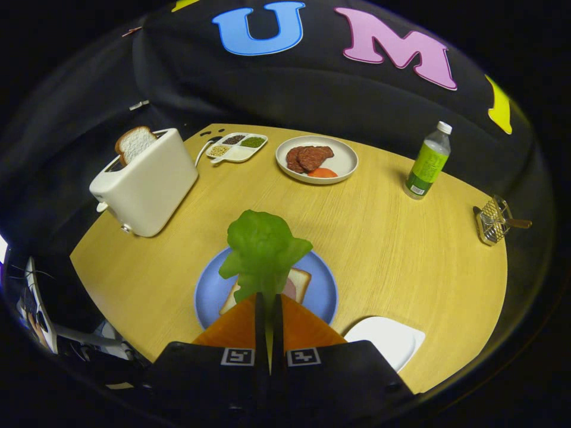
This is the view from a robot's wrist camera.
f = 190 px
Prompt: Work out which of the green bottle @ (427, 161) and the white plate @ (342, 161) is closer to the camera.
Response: the green bottle

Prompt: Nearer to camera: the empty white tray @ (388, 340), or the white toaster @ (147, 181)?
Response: the empty white tray

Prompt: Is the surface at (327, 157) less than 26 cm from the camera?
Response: no

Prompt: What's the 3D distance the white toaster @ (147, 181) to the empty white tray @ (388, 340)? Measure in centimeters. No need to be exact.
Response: 48 cm

